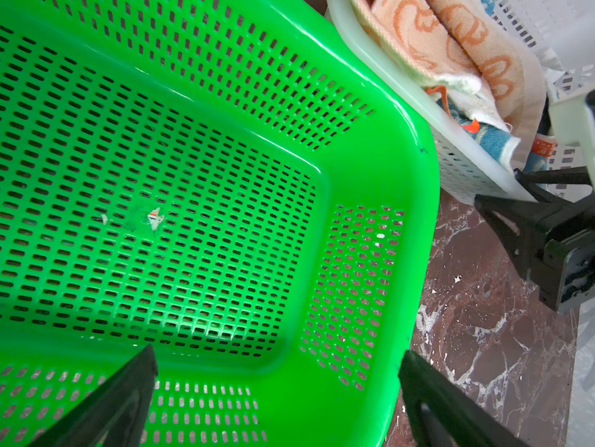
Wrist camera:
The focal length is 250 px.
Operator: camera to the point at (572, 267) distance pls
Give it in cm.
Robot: Estimated at 19 centimetres.
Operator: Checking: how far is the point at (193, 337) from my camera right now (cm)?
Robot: It's 21 centimetres away.
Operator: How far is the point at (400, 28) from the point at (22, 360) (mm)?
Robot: Looks like 351 millimetres.
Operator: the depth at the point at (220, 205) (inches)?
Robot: Its depth is about 8 inches.
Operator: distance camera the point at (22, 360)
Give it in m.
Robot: Looks like 0.15 metres.
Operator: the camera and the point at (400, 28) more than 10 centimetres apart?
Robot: Yes
